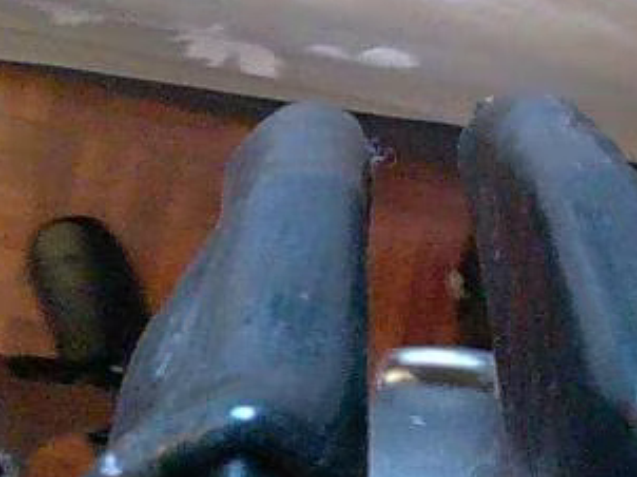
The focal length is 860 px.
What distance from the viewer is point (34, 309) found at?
0.727m

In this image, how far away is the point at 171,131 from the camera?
68.6cm

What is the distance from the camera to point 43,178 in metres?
0.706

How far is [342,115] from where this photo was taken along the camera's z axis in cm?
8.6

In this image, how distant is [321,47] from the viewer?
31.9 centimetres

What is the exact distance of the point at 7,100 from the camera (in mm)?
701

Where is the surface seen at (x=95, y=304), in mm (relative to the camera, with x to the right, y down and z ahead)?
(-175, 52, 704)

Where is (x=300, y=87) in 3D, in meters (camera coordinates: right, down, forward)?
(-0.008, -0.070, 0.396)

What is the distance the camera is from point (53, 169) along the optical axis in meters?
0.704

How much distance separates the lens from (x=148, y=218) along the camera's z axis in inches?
27.56

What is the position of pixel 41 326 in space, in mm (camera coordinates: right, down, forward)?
(-225, 71, 730)

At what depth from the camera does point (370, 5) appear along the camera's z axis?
0.883ft

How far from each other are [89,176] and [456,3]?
1.620 feet

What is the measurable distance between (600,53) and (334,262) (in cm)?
23.2
